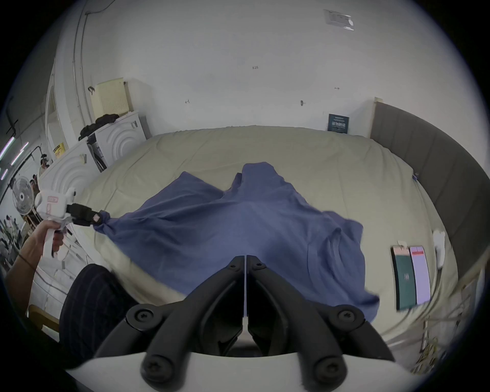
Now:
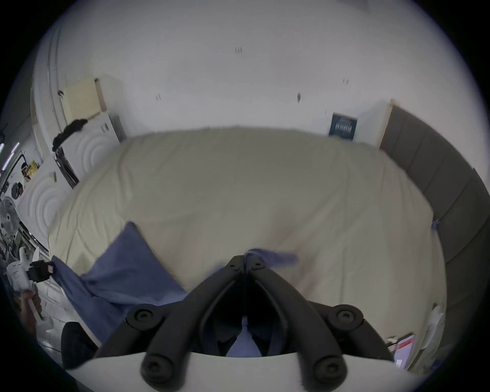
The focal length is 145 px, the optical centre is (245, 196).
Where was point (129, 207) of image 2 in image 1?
[180, 168]
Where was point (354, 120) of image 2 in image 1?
[347, 118]
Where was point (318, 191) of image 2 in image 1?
[318, 155]
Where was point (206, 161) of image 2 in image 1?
[237, 143]
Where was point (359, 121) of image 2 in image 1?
[351, 118]
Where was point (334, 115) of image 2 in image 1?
[330, 115]
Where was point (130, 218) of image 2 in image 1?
[183, 173]
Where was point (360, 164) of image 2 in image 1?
[350, 145]
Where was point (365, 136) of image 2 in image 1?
[356, 129]
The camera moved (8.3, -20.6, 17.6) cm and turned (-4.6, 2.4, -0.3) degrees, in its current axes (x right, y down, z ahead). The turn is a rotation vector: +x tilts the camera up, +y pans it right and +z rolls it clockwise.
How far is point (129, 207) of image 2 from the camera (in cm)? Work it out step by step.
Match in image 1: (180, 168)
Lens distortion: too large to triangulate
Depth: about 38.5 cm
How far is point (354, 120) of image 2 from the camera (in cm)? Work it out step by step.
Match in image 1: (347, 118)
Lens distortion: too large to triangulate
Depth: about 65.9 cm
